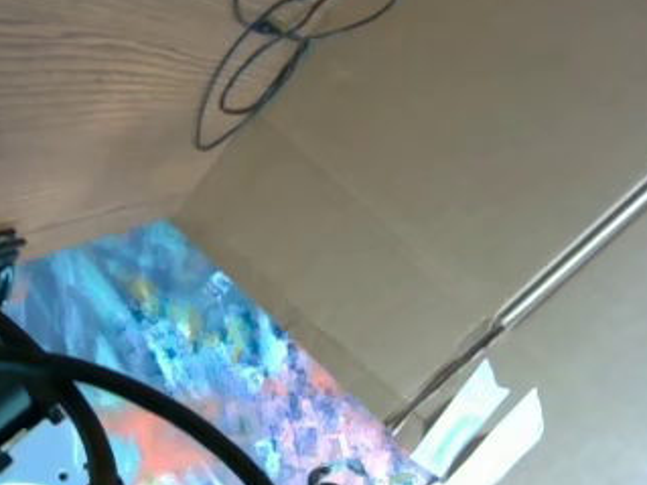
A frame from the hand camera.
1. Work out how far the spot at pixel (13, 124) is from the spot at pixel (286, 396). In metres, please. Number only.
0.656
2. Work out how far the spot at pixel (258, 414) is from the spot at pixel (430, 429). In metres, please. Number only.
0.264
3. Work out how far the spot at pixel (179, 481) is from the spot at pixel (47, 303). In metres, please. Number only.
0.385
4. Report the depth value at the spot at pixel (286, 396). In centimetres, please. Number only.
100.8
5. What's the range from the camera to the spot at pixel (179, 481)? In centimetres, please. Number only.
108.8
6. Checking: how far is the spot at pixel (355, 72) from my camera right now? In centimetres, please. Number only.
88.4
